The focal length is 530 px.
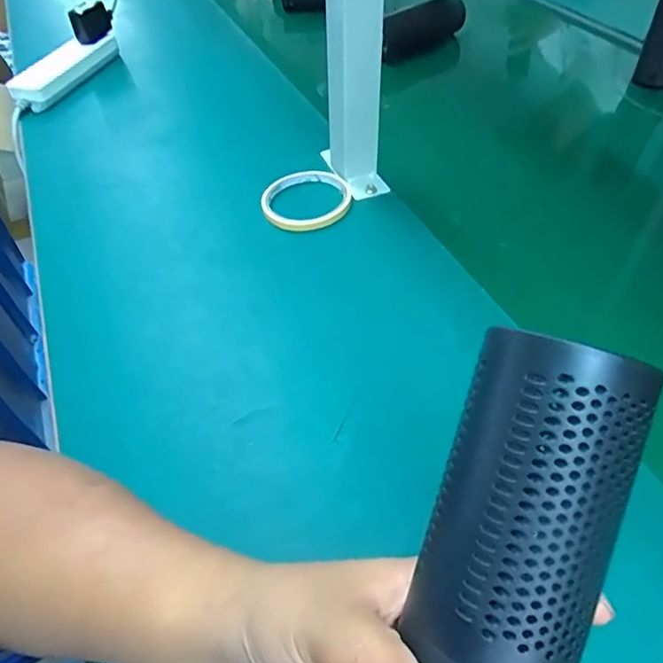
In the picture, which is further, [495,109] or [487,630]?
[495,109]

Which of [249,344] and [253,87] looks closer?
[249,344]

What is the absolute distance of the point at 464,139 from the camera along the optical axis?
1550 millimetres

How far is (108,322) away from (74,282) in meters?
0.08

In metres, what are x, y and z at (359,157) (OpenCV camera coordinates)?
(0.028, -0.176, 0.531)

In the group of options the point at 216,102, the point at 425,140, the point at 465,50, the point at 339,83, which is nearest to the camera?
the point at 339,83

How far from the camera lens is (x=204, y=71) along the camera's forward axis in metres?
0.73

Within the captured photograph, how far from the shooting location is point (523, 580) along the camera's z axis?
0.15 metres

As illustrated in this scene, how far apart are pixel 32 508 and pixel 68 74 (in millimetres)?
639

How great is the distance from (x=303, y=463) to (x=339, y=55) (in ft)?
1.15

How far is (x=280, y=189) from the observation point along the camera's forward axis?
54.4 cm

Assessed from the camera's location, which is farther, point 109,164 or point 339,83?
point 109,164

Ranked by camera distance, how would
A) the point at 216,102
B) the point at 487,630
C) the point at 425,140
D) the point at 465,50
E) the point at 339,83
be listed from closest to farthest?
1. the point at 487,630
2. the point at 339,83
3. the point at 216,102
4. the point at 465,50
5. the point at 425,140

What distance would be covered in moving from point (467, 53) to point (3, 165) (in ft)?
5.27

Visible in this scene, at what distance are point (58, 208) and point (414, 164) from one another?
124.1cm

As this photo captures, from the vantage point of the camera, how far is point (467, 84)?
1.40 meters

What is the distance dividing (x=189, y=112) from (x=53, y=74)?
217 millimetres

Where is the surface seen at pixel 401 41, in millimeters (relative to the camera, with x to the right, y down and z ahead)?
(97, -405, 734)

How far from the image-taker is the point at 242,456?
0.35 meters

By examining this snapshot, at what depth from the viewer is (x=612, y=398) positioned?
147 mm

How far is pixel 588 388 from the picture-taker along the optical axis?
0.484 ft

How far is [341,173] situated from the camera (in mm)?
549

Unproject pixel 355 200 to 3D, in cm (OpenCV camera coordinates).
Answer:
(2.4, -13.1, 52.8)
